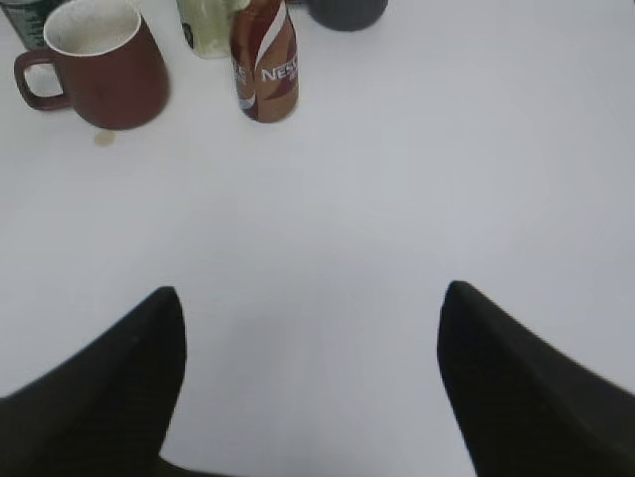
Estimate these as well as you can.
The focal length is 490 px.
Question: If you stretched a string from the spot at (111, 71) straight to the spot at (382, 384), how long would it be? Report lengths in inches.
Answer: Around 12.3 inches.

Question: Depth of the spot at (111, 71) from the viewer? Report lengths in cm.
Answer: Around 38.6 centimeters.

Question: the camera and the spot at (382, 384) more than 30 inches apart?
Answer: No.

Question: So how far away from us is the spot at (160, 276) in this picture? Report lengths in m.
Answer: Around 0.376 meters.

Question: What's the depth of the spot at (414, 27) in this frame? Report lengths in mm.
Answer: Around 515 millimeters.

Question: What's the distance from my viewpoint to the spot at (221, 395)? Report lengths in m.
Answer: Around 0.335 meters.

